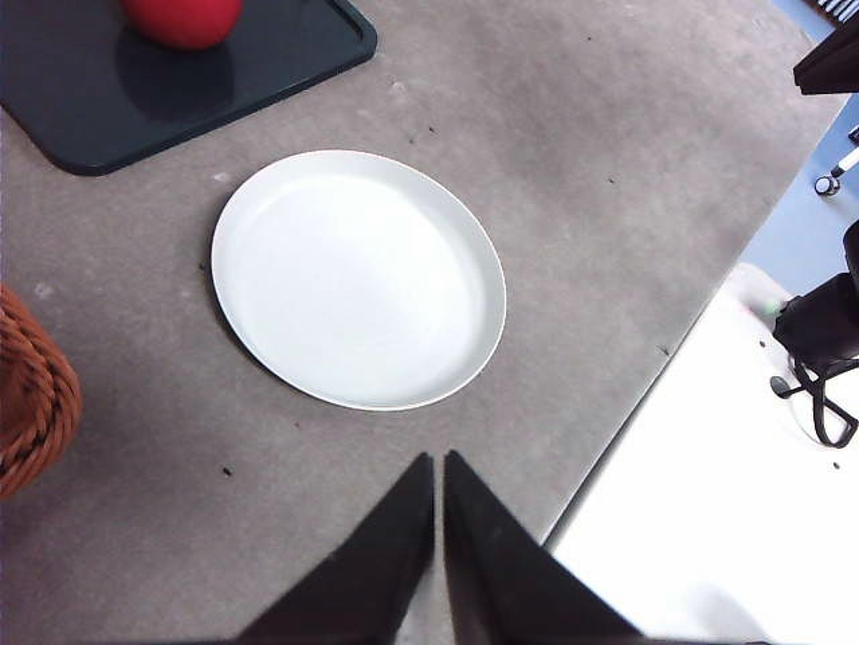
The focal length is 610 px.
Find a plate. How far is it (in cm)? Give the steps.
Location: (359, 278)
Endpoints: (223, 212), (494, 348)
Size in pixels = sqrt((494 - 223)^2 + (348 - 212)^2) = 303 px
Physical size: about 18.7 cm
Distance from the camera = focal length * physical size / size in pixels = 610 * 18.7 / 303 = 37.6 cm
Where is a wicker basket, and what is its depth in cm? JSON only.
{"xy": [40, 389], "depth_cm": 24.4}
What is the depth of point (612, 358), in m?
0.443
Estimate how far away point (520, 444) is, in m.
0.384
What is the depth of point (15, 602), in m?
0.261
